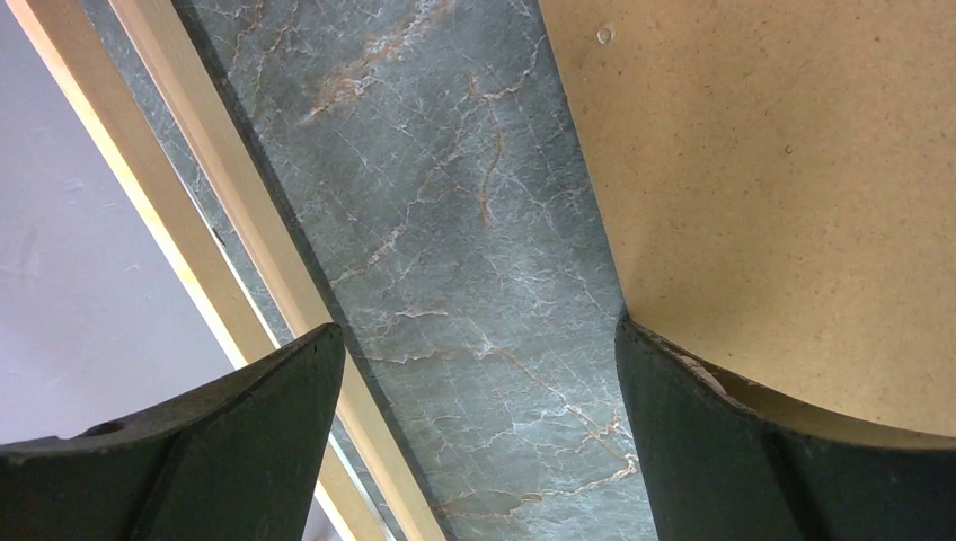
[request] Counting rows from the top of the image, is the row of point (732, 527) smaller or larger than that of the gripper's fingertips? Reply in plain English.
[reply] The row number is larger for point (732, 527).
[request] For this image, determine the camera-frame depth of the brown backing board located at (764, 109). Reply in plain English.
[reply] Measured from the camera, the brown backing board located at (764, 109) is 10.5 centimeters away.
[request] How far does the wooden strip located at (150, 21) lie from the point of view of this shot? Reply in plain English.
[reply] In this image, the depth of the wooden strip located at (150, 21) is roughly 15.9 centimeters.
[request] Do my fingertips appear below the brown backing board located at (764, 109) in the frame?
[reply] Yes.
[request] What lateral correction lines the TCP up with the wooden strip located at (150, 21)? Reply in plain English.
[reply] Centering the tool tip on the wooden strip located at (150, 21) calls for a sideways translation of 10.8 centimeters to the left.
